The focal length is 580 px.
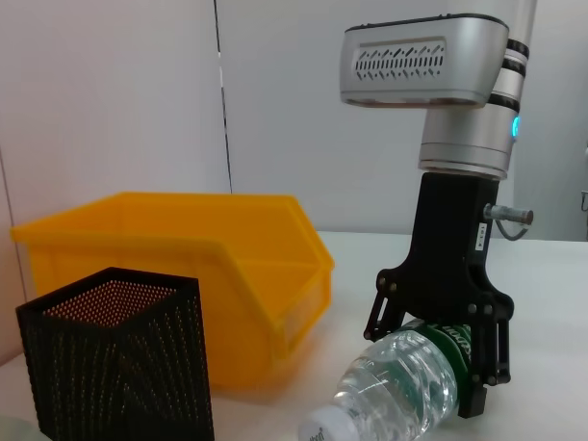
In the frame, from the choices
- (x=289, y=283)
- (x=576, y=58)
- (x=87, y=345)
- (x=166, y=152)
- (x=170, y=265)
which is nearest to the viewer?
(x=87, y=345)

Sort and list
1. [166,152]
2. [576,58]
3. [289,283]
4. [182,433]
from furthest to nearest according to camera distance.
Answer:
[576,58] > [166,152] > [289,283] > [182,433]

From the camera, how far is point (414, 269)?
378mm

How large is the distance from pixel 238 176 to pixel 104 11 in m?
0.33

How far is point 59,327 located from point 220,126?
1.922ft

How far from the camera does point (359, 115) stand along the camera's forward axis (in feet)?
2.62

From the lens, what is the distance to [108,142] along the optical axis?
621mm

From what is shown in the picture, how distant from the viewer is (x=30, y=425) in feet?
1.01

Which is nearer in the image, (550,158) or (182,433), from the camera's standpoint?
(182,433)

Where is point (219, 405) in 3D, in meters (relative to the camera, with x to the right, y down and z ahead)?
(-0.052, 0.130, 0.413)

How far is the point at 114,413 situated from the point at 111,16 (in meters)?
0.45

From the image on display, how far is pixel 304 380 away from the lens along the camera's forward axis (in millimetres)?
440

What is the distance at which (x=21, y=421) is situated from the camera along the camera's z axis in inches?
12.37

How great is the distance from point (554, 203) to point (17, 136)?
7.512 ft

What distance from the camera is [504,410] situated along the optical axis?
1.272 ft

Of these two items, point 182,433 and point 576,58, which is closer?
point 182,433

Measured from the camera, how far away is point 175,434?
33.5cm

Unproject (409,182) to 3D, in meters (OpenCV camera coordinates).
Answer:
(0.158, -0.052, 0.802)

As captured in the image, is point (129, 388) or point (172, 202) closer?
point (129, 388)

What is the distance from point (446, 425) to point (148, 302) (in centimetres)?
20.3

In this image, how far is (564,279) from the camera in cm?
60.8

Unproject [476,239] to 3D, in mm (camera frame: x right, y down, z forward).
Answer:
(111, 11, 358)

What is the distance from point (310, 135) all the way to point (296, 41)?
0.416 ft
